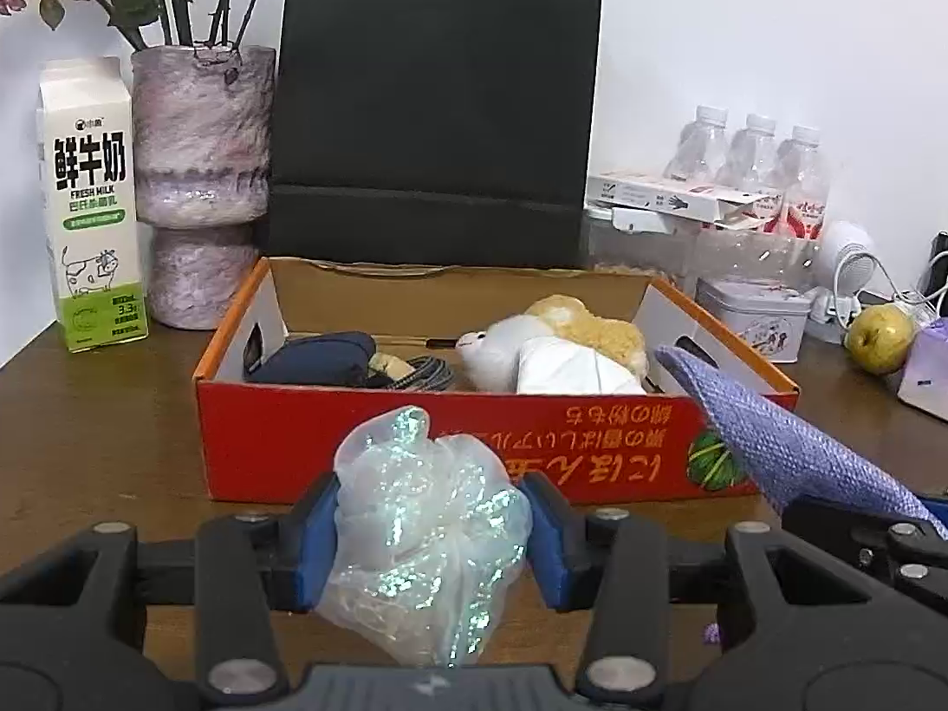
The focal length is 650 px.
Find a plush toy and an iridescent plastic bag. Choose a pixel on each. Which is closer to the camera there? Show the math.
Plush toy: pixel (574, 323), depth ≈ 45.8 cm
Iridescent plastic bag: pixel (434, 527), depth ≈ 13.0 cm
Compare the depths: 13.0 < 45.8
Closer to the camera: iridescent plastic bag
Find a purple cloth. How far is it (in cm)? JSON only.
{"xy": [790, 460], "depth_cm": 17.3}
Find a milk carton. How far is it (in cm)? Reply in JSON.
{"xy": [82, 116], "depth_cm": 41.6}
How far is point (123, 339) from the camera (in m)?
0.494
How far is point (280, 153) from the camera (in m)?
0.488
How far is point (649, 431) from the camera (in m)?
0.321
